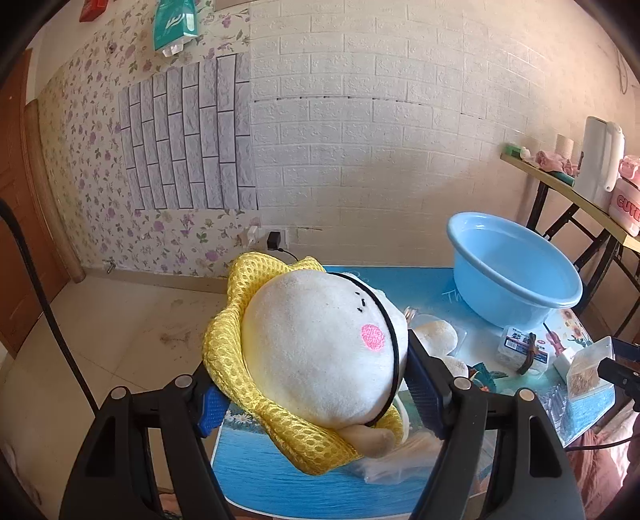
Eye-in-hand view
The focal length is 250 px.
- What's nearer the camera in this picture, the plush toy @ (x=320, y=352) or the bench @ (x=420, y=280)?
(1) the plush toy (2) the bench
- 1
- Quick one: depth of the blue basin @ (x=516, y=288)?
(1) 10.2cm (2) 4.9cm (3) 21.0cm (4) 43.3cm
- 3
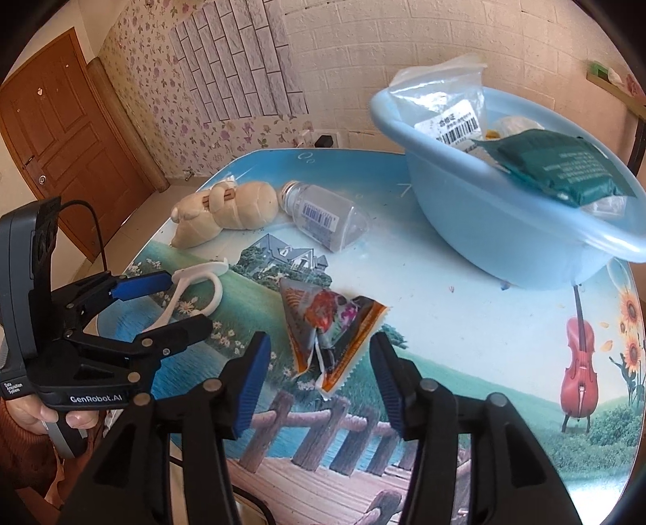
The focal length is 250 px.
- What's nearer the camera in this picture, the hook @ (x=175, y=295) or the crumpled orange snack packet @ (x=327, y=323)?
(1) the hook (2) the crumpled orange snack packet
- 2
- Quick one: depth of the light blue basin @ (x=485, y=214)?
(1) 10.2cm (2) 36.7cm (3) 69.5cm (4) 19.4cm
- 1
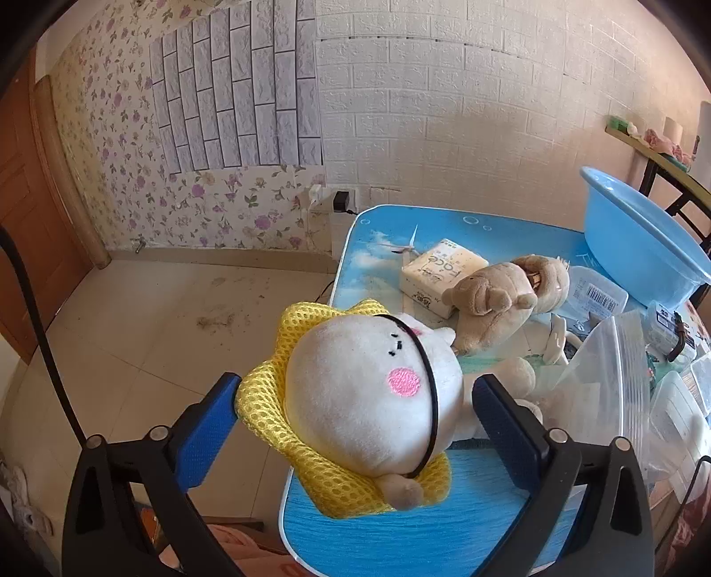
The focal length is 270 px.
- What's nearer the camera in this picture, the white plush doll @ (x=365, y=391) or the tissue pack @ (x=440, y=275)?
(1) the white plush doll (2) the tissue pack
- 1
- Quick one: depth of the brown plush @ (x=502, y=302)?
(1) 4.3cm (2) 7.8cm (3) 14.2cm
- 3
